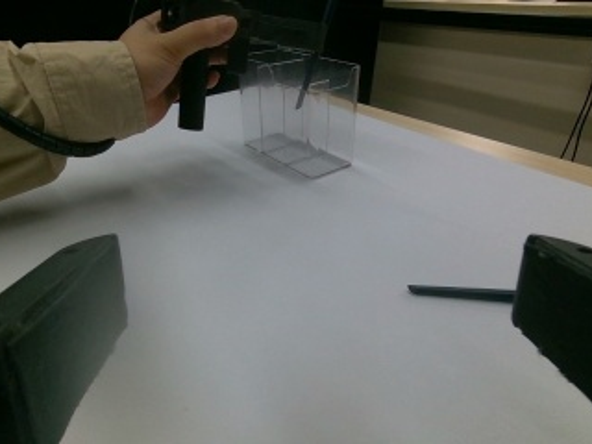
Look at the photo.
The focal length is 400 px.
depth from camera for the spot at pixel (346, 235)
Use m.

Roughly 0.311 m

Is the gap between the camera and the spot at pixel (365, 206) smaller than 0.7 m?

Yep

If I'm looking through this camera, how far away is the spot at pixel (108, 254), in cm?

Roughly 8.1 cm

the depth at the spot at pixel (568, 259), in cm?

Roughly 7.7 cm

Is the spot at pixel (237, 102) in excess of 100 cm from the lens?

Nope

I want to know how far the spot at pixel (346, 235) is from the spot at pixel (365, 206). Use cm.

Roughly 5.0 cm

